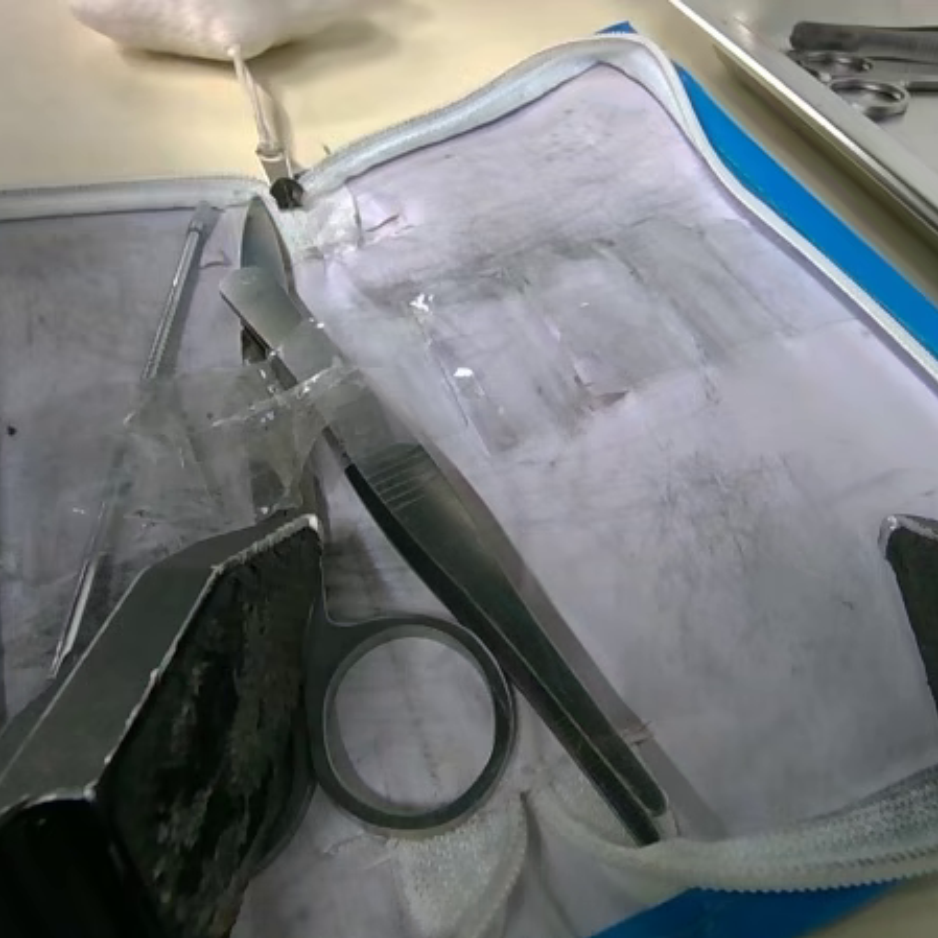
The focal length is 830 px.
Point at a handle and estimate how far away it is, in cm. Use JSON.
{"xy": [337, 646], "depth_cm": 10.0}
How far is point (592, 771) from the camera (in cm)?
9.1
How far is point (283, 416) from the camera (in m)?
0.117
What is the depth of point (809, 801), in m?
0.089
